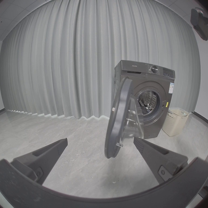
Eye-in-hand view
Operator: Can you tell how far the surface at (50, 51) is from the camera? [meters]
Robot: 0.786 meters
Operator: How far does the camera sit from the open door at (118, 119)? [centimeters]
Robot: 22.3 centimeters
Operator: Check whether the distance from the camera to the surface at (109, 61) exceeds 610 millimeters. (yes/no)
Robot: yes
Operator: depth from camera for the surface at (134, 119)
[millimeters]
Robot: 282 millimeters
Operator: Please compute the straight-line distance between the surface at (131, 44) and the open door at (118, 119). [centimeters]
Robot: 120.2 centimeters
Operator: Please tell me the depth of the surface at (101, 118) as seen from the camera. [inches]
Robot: 49.3 inches
